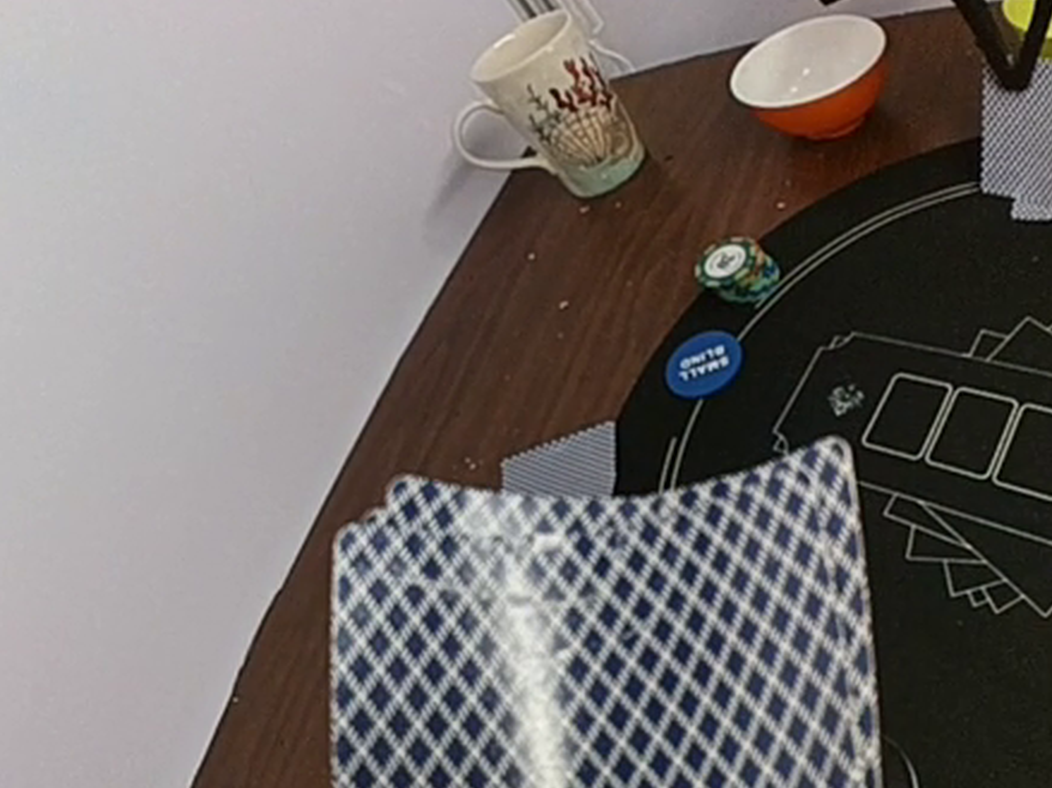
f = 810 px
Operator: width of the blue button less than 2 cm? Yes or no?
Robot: no
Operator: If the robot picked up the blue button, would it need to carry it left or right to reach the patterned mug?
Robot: left
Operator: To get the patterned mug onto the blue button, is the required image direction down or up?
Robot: down
